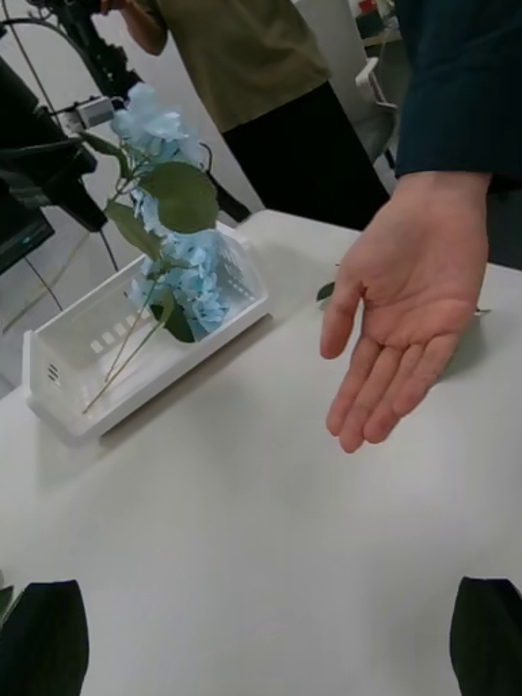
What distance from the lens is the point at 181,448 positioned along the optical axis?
2.106 feet

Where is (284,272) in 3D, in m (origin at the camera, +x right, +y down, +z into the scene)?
(0.037, -0.124, 0.863)

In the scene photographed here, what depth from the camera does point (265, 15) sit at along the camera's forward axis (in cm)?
124.0

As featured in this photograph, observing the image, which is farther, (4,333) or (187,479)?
(4,333)

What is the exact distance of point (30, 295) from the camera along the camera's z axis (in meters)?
2.228

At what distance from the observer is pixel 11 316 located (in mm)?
2231

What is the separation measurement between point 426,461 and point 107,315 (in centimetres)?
63.8

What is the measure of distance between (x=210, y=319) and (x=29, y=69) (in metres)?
1.751

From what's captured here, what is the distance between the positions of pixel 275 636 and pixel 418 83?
1.305 feet

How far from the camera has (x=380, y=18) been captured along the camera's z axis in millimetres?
2227

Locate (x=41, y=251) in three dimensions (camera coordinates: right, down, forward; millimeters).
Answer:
(-909, -400, 2180)

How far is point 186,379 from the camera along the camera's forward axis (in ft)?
2.491

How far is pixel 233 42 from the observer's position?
126.2 cm

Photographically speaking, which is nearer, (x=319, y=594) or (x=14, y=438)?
(x=319, y=594)

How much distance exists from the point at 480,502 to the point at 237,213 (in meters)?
0.887

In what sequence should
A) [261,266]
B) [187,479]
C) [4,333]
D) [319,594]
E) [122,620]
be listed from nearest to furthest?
[319,594], [122,620], [187,479], [261,266], [4,333]

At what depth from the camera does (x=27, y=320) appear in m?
2.263

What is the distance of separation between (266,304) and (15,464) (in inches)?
18.21

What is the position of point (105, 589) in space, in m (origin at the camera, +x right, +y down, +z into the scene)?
(-0.154, 0.238, 0.529)

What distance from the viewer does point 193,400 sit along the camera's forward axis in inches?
27.79

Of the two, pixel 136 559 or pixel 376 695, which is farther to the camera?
pixel 136 559

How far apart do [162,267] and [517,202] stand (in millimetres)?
1702

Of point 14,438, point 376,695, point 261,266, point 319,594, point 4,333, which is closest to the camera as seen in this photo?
point 376,695
